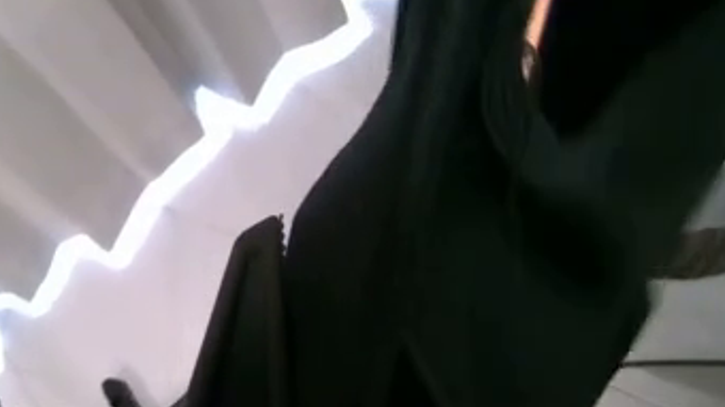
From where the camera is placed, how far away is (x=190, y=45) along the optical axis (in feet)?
3.734

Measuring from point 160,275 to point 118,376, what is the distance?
198 millimetres

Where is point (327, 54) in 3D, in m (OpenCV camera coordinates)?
(-0.072, -0.277, 1.346)

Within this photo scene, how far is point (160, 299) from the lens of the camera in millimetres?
1225

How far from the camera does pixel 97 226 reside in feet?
3.957

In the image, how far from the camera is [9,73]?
940mm

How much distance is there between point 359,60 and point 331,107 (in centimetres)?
10.9

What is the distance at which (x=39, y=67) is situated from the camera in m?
0.969

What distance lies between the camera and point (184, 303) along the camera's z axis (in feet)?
3.996

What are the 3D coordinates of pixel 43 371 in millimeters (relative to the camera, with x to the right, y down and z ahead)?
(-586, 311, 1189)

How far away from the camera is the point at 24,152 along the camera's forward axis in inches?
40.19

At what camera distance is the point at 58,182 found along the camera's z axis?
1093 mm

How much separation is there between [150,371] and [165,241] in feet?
0.817

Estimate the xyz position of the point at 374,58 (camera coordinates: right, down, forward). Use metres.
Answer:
(0.015, -0.270, 1.371)

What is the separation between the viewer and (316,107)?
135.1 cm

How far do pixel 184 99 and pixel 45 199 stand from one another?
29.2 centimetres

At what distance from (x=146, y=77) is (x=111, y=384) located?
0.528 metres
